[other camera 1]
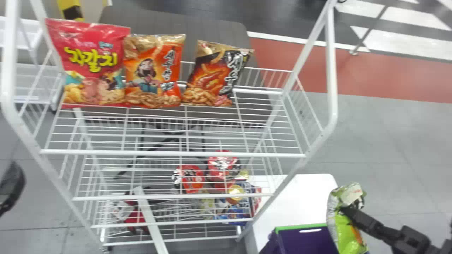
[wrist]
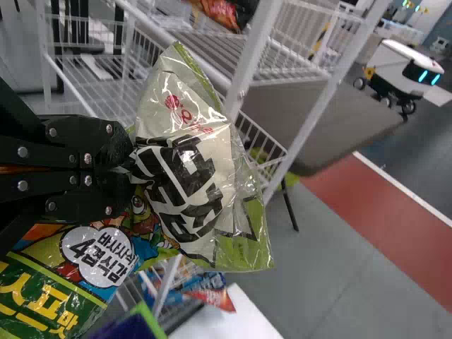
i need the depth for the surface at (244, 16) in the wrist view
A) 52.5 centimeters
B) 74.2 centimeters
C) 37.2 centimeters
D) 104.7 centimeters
A
